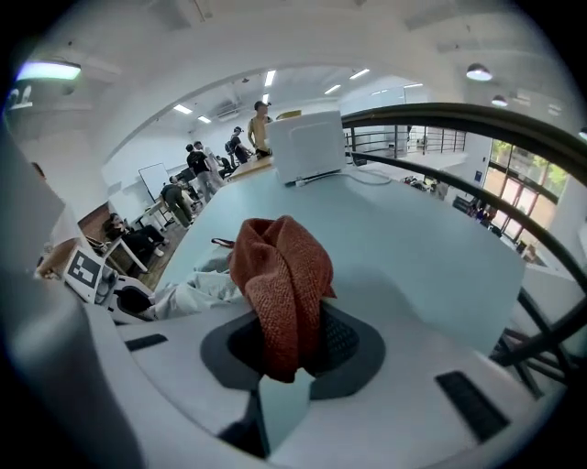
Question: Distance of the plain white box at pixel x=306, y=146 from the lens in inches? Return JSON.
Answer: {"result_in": 18.9}

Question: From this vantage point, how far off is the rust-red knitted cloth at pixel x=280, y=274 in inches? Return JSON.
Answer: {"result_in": 3.5}

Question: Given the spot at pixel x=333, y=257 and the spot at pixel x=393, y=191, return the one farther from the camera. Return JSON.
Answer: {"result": "spot at pixel x=393, y=191"}

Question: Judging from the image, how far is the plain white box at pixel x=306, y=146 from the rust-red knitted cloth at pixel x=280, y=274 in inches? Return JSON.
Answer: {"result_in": 20.8}

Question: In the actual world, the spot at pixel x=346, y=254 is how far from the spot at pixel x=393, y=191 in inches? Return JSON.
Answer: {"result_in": 11.2}

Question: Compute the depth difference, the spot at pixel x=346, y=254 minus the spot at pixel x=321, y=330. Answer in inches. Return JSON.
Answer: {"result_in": 5.9}

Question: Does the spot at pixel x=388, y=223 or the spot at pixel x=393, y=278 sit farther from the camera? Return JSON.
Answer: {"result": "spot at pixel x=388, y=223"}

